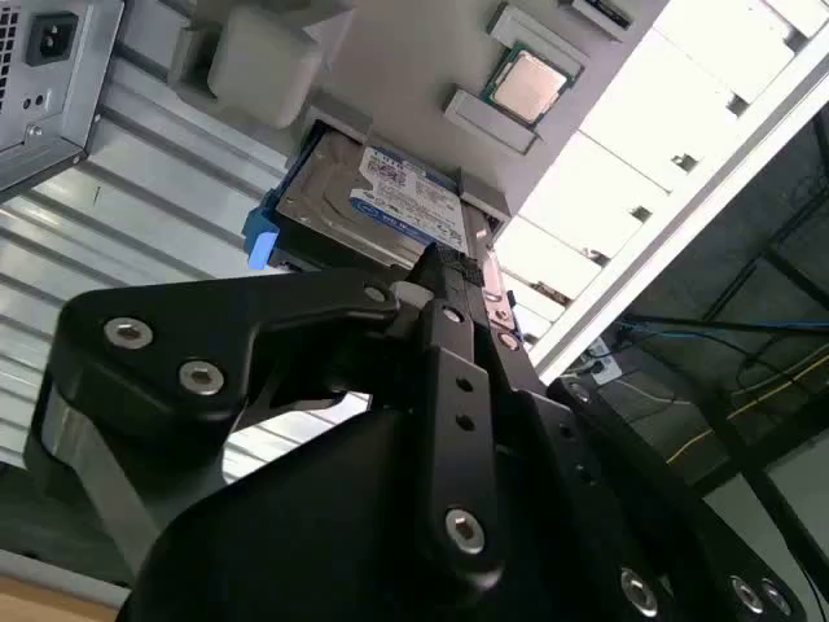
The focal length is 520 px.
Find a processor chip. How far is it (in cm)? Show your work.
Location: (527, 84)
Opposite edges: (501, 70), (552, 103)
Size in pixels = √((552 − 501)² + (103 − 70)²) = 61 px
Real size ≈ 3.4 cm
Depth = focal length × real size / size in pixels = 520 × 3.4 / 61 = 29.0 cm
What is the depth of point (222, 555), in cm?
5.5
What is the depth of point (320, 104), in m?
0.28
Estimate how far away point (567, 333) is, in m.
0.39
